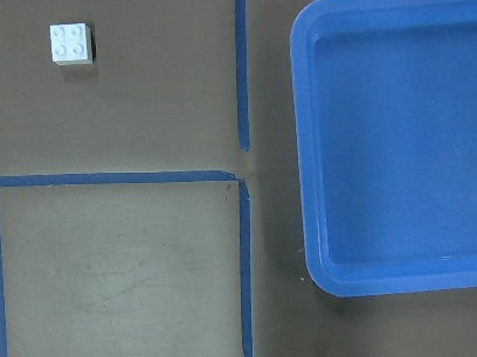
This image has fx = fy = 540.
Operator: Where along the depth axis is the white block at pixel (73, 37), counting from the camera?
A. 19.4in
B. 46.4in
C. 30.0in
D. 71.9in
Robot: A. 19.4in
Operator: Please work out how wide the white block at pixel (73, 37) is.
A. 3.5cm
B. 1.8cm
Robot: A. 3.5cm
